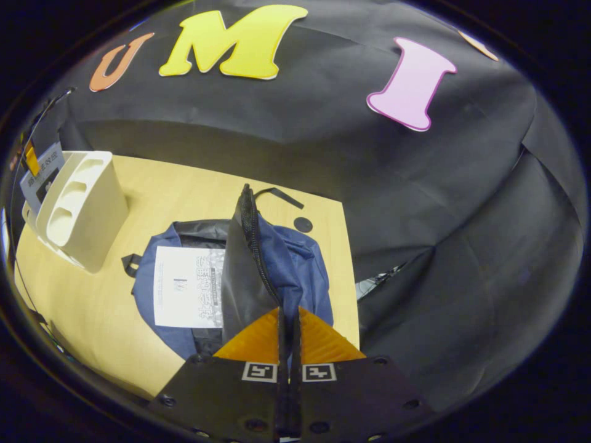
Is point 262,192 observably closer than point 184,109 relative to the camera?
No

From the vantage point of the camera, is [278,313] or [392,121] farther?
[392,121]

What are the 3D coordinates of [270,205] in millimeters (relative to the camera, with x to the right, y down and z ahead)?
(-70, -52, 577)

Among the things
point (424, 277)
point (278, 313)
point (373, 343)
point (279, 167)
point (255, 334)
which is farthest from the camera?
point (373, 343)

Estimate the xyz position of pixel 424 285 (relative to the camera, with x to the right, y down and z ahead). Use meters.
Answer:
(0.527, 0.275, 0.658)

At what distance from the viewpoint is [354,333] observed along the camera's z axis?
38.6 cm

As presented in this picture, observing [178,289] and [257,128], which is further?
[257,128]

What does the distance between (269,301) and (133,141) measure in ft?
2.479

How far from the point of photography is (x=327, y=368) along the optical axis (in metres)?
0.062

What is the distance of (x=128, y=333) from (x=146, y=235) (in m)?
0.261

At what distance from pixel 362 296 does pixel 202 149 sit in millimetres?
1160

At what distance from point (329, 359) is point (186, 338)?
30.9 cm

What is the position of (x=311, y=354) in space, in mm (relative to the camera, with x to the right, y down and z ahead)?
(9, 74, 80)

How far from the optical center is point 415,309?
651 mm

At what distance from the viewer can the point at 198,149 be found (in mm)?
527

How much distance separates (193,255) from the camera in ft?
1.219

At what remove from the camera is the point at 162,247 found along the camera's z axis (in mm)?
350

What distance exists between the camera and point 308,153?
20.31 inches

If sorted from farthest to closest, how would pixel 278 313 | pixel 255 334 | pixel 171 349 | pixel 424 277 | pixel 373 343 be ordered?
pixel 373 343 → pixel 424 277 → pixel 171 349 → pixel 278 313 → pixel 255 334

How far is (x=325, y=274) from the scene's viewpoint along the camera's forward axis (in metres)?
0.413

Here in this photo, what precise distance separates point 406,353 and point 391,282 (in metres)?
0.405

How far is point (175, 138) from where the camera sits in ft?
1.594

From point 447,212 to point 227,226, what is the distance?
0.685m
